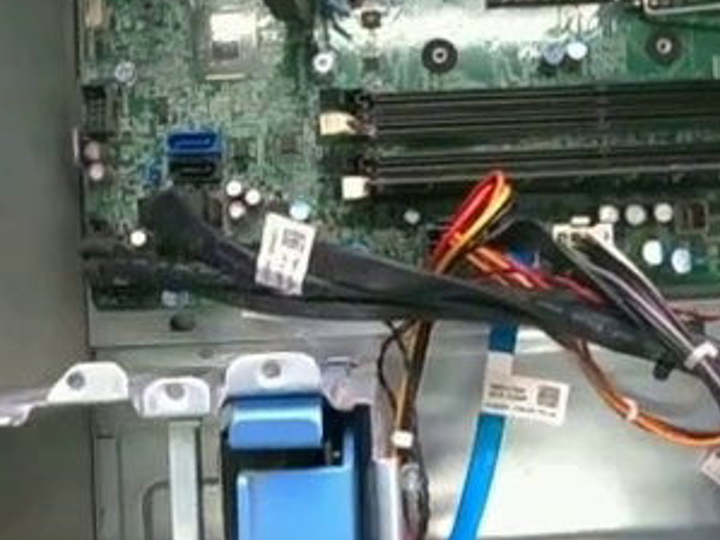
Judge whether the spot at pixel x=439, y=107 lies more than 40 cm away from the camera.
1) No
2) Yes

1

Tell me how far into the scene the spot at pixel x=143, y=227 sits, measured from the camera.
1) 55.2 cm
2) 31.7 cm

2

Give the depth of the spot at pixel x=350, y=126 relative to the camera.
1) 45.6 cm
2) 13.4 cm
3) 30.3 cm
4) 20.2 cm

3

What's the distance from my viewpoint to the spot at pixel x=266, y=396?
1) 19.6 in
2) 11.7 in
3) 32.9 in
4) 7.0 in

4

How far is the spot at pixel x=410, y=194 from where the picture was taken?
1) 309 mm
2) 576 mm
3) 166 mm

1

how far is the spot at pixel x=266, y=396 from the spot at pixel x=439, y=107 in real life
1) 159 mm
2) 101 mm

1

